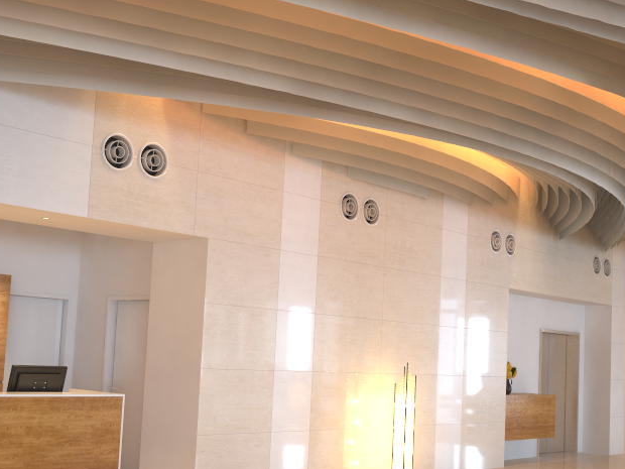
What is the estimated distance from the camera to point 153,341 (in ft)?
30.7

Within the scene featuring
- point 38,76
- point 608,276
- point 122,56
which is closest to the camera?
point 122,56

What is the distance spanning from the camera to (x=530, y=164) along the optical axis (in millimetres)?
9112

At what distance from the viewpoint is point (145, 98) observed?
27.9 ft

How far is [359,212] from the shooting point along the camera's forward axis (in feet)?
35.1

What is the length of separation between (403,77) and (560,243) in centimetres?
791

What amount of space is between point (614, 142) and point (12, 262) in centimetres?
669

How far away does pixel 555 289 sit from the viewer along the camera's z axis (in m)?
14.2

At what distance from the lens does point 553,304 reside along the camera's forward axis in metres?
15.1

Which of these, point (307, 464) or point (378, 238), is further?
point (378, 238)

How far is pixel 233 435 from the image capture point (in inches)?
355

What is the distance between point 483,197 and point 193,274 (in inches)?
195

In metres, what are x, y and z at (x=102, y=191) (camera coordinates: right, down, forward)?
(-1.89, -0.39, 8.08)

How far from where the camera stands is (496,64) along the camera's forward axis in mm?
7526

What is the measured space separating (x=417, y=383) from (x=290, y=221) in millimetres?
3012

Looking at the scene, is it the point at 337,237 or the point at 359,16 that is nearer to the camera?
the point at 359,16

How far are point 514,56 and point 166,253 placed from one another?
4.62 m

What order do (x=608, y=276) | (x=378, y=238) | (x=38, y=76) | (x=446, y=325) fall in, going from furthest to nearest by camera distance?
(x=608, y=276) > (x=446, y=325) > (x=378, y=238) > (x=38, y=76)

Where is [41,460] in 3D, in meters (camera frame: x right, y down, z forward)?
(-2.27, 1.90, 7.46)

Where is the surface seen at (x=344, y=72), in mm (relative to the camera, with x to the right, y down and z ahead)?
(246, -1250, 6966)

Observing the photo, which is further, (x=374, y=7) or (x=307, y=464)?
(x=307, y=464)

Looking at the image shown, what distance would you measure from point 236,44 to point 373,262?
4815mm

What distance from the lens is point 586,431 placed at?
15618 mm
